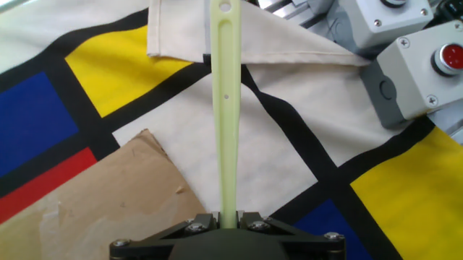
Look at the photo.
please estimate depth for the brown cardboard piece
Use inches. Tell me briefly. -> The camera is 12.6 in from the brown cardboard piece.
